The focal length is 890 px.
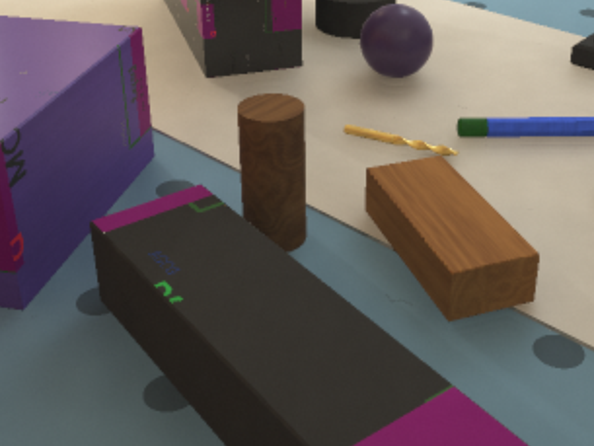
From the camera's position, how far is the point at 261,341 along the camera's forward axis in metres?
0.262

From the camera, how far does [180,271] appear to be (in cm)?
29.3

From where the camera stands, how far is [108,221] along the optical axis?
32.0 centimetres

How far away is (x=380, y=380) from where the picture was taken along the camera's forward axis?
247 millimetres

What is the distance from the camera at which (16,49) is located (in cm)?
37.7

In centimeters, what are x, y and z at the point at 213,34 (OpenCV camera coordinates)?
(-4.8, -10.8, 50.1)

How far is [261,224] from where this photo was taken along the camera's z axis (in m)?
0.357

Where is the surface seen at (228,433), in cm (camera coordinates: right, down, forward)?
(-2.0, 6.2, 27.1)

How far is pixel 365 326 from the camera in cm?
26.7

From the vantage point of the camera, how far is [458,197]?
0.352m

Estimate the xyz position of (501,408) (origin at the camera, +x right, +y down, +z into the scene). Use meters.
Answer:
(0.066, 0.059, 0.287)

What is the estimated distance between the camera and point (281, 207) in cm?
35.2
